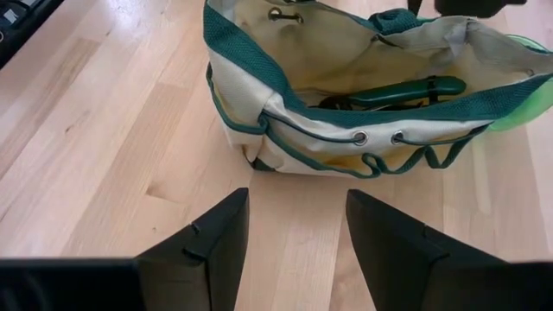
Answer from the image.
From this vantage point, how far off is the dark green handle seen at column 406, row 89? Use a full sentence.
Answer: The camera is separated from the dark green handle seen at column 406, row 89 by 22.6 cm.
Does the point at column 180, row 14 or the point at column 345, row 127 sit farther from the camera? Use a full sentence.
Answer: Between the point at column 345, row 127 and the point at column 180, row 14, the one that lies farther from the camera is the point at column 180, row 14.
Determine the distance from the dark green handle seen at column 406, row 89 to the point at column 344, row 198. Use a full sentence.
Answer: The distance of the dark green handle seen at column 406, row 89 from the point at column 344, row 198 is about 11.1 cm.
